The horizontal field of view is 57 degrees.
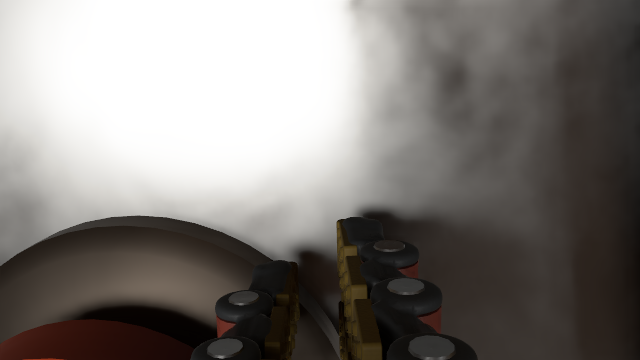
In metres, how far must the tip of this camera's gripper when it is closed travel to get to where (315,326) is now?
0.027

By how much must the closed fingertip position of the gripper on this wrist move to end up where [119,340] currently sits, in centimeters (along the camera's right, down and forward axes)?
(-5.3, 0.6, -0.6)

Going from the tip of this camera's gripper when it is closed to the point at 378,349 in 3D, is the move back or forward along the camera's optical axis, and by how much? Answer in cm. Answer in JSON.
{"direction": "back", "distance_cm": 6.2}

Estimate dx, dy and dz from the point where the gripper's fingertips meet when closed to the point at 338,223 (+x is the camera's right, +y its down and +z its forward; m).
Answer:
(0.006, -0.025, 0.010)

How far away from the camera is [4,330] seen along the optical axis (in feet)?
0.635

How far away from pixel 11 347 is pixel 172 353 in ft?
0.141

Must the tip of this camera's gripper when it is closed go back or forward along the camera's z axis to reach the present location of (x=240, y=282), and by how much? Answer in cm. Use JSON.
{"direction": "forward", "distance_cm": 2.1}

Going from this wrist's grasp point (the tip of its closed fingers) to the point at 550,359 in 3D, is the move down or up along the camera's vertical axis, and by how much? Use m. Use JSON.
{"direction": "down", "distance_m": 0.023}

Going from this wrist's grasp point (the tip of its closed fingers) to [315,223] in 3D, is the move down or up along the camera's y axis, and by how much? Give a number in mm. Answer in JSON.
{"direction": "up", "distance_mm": 23}

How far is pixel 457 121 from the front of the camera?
18.5 cm

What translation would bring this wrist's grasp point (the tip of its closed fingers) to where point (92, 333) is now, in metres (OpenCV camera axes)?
(-0.061, 0.004, -0.004)

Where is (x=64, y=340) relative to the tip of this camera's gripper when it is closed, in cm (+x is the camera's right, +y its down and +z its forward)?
(-6.7, 0.5, -0.8)

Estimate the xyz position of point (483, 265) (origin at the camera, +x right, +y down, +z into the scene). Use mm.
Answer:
(54, 28, 194)

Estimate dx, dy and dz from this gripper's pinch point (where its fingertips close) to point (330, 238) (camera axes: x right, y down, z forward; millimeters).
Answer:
(4, -18, 32)

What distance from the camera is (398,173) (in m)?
0.190

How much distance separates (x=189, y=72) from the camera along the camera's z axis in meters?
0.190

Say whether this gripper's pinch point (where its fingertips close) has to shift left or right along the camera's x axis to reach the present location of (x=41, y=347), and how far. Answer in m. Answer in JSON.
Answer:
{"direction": "left", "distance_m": 0.072}

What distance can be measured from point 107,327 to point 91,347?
0.037 ft

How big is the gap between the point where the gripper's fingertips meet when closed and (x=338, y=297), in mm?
37
